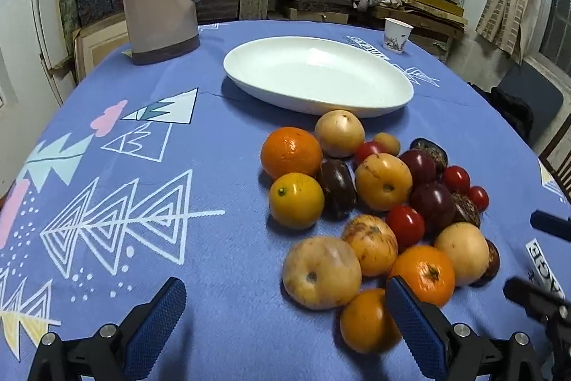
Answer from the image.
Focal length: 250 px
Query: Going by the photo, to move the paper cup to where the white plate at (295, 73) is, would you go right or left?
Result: left
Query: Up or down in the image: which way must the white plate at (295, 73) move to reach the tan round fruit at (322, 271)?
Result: down
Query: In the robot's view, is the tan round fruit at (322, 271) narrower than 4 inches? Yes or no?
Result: yes
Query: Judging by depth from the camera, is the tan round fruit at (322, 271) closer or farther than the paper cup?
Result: closer
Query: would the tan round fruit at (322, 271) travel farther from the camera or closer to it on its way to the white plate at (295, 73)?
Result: farther
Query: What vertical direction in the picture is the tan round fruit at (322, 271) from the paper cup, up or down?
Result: down
